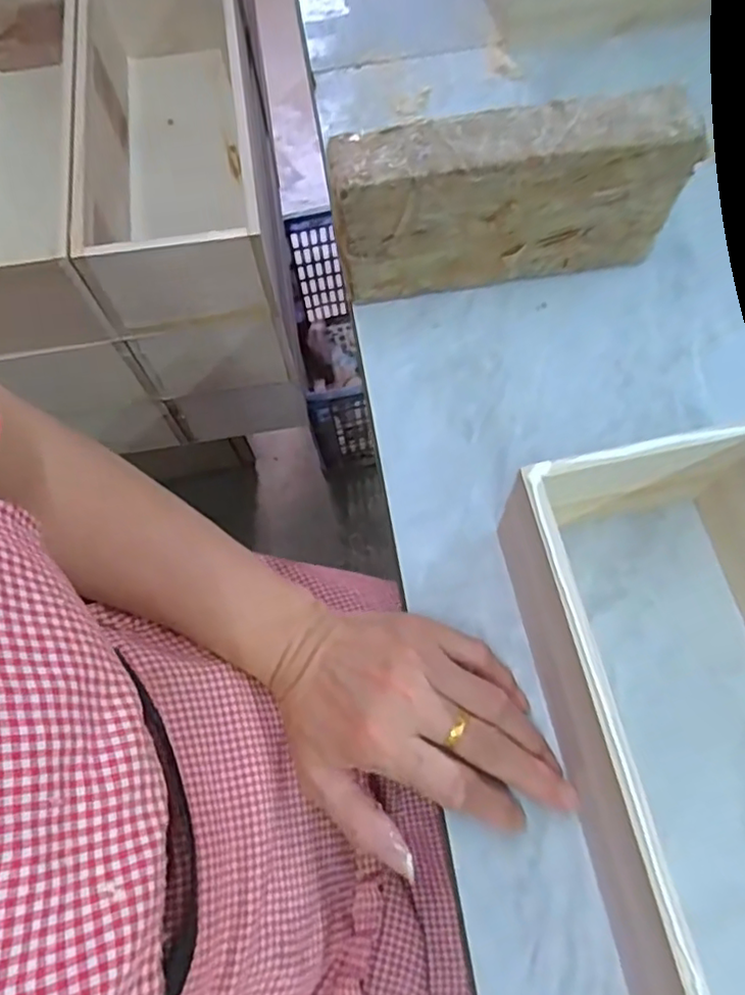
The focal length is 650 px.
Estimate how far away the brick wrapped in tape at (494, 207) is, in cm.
40.4
